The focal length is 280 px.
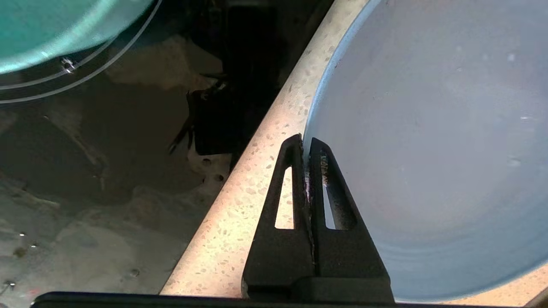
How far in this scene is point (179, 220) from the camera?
169 millimetres

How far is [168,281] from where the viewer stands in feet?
0.600

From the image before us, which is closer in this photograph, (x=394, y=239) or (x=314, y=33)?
(x=314, y=33)

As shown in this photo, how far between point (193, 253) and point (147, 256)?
0.090ft

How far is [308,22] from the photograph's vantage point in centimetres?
14.5

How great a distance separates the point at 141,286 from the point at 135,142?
98 millimetres

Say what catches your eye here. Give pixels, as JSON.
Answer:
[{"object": "teal bowl", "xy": [55, 30]}]

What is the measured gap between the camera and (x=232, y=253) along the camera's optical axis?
0.185m

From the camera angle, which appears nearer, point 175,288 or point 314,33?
point 314,33

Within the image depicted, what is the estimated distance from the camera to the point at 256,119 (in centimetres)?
15.7

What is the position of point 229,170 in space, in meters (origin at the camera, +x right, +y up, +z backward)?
(-0.025, -0.008, -0.164)

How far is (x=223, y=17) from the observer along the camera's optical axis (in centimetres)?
13.8

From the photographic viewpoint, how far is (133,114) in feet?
0.480

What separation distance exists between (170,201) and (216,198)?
2.7cm

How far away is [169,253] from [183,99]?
0.097 metres

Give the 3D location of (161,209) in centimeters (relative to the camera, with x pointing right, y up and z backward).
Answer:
(-6.5, -3.1, -16.4)

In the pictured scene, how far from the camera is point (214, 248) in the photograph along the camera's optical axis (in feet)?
0.594
